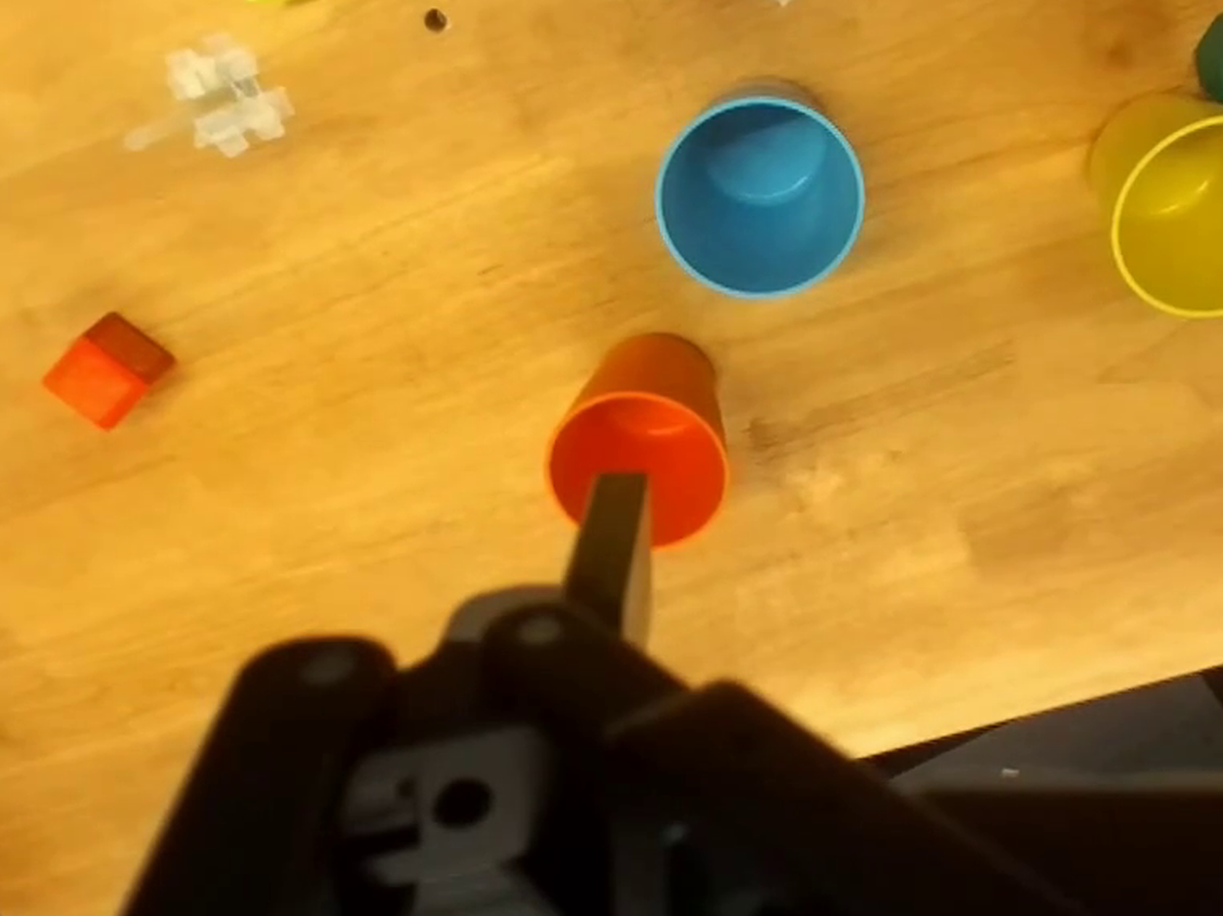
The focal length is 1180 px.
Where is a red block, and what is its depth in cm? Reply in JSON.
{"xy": [113, 365], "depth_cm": 54.2}
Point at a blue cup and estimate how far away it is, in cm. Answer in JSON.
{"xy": [759, 183], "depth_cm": 51.8}
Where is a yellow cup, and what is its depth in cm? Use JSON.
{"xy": [1210, 183], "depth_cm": 50.8}
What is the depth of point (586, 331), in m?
0.56
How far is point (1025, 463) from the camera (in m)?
0.58
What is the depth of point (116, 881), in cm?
73.6
